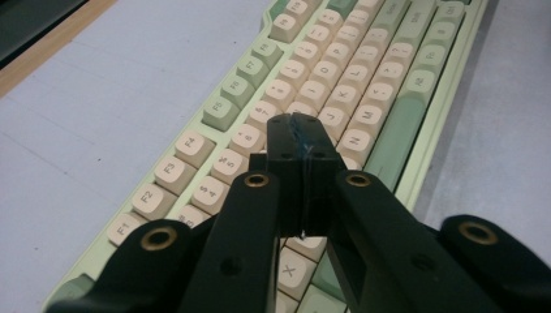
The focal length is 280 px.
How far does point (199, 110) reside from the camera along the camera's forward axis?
7.24 inches

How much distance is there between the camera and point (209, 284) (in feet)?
0.15

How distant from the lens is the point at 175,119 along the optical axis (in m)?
0.23

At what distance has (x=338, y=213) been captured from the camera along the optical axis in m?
0.07

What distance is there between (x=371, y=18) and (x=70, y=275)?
0.24 m

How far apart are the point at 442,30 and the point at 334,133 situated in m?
0.11

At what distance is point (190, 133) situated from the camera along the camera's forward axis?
0.545ft

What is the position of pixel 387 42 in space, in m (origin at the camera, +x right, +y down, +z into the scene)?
(0.076, -0.077, 0.191)

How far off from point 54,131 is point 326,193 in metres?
0.27

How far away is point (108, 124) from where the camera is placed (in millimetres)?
242

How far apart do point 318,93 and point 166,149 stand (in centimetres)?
12.2

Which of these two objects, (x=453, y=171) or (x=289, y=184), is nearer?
(x=289, y=184)

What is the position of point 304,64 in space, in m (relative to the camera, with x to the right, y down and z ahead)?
(0.019, -0.060, 0.186)

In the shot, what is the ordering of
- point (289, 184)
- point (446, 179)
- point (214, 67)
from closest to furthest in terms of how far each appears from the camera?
point (289, 184)
point (446, 179)
point (214, 67)

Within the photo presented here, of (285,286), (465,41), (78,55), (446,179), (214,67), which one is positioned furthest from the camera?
(78,55)

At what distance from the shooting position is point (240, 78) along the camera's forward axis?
18.3cm

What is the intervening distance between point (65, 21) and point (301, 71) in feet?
1.24

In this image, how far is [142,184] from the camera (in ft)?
0.50

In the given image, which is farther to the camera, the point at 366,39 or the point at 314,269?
the point at 366,39

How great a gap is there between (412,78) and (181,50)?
0.21 meters

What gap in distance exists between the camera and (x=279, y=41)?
20.9cm

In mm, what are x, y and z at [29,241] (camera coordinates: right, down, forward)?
(-171, 59, 195)

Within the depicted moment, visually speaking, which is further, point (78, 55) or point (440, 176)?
point (78, 55)
